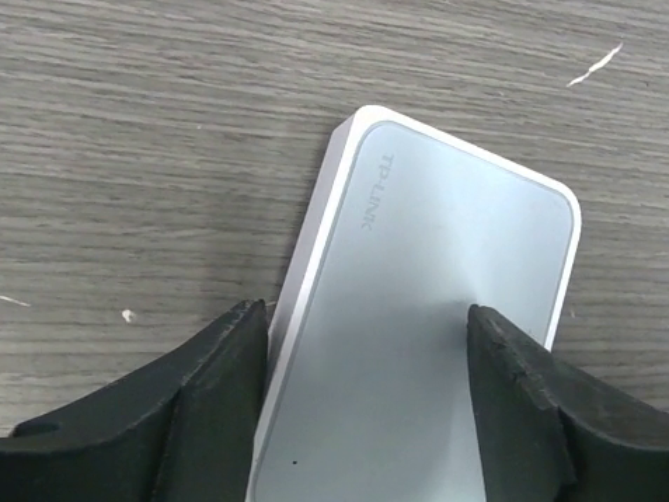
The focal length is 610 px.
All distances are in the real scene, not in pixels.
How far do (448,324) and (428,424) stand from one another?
0.025 meters

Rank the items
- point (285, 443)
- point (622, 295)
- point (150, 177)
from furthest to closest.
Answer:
point (622, 295), point (150, 177), point (285, 443)

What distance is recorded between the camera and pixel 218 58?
0.166m

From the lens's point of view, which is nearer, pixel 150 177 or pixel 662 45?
pixel 150 177

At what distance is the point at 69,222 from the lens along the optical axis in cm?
15.7

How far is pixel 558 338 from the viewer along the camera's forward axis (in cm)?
18.1

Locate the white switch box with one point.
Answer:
(427, 330)

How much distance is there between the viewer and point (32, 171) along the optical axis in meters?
0.156

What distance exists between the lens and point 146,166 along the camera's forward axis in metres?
0.161

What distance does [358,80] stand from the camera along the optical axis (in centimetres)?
17.3

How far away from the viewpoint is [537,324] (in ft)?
0.507

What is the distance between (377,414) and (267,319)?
0.040 metres

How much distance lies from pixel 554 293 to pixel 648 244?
2.23 inches

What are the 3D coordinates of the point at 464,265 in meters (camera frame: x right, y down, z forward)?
(0.033, 0.004, 0.149)

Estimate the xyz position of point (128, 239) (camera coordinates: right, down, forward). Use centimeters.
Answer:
(-5.2, -0.3, 15.9)

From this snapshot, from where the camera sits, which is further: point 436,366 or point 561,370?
point 436,366

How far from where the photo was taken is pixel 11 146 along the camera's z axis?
155 millimetres
